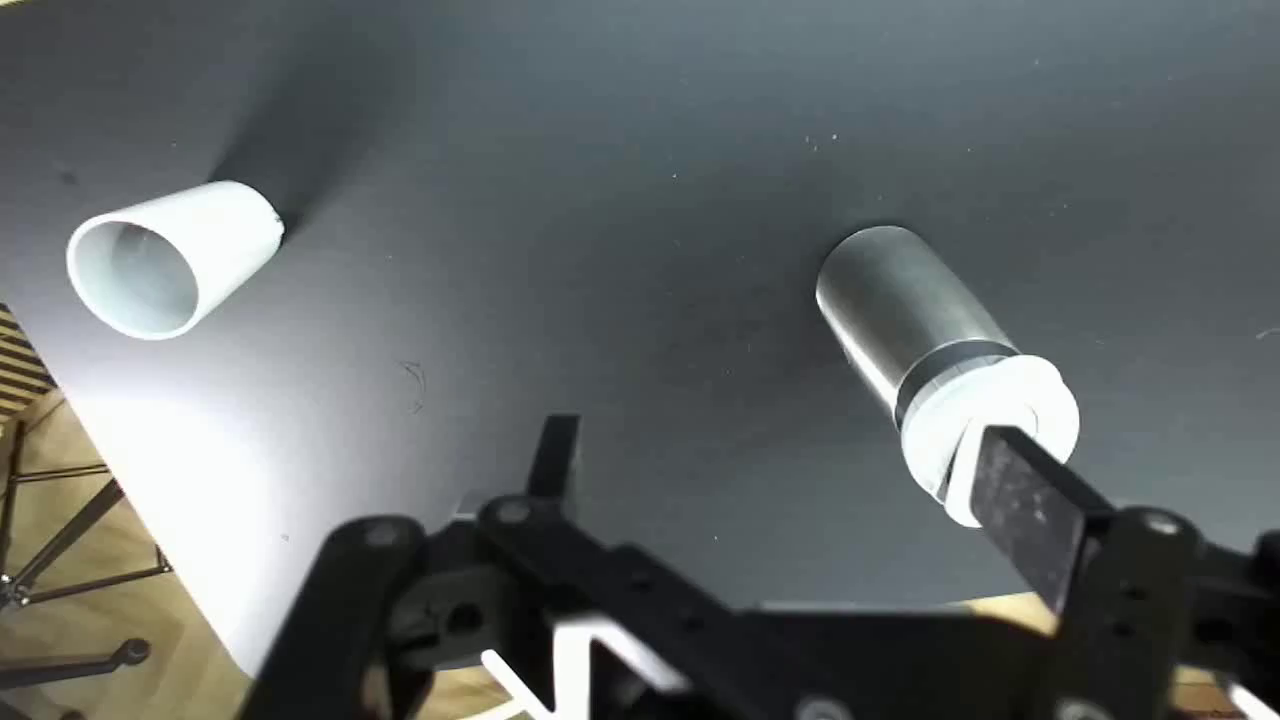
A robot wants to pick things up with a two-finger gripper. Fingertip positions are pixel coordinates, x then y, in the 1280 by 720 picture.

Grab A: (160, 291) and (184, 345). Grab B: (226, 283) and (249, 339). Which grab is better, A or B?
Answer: A

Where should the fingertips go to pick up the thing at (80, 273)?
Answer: [[162, 193], [227, 317]]

